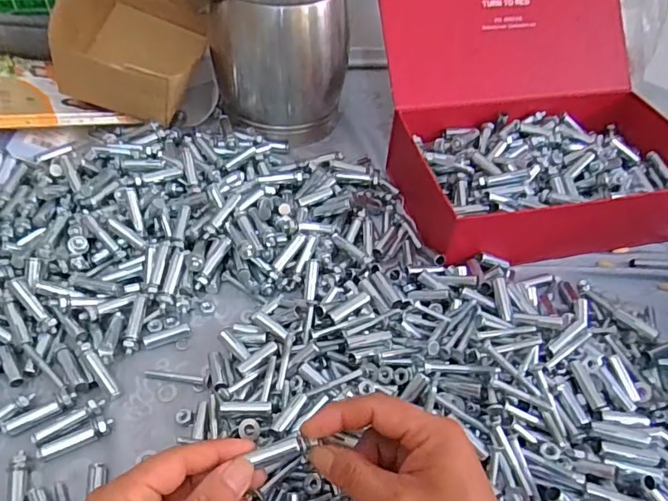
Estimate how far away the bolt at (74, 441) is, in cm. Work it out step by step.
Edges: (36, 458), (112, 421)
Real size ≈ 6.4 cm
Size in the image = √((112 - 36)² + (458 - 421)²) = 85 px
Focal length ≈ 510 px
Depth = focal length · real size / size in the image = 510 · 6.4 / 85 = 38.4 cm
